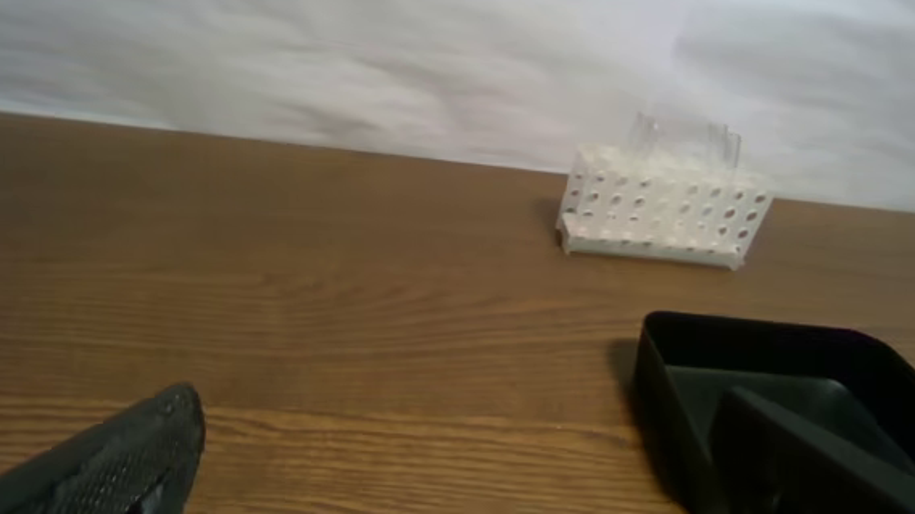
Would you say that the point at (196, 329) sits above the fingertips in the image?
Yes.
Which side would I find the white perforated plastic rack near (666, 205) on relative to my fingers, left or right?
Right.
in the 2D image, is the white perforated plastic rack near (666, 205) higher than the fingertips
Yes.
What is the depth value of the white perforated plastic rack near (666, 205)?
Roughly 18.4 inches.
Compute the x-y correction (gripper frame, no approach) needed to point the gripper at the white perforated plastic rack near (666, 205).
6.6 inches right / 4.7 inches down.
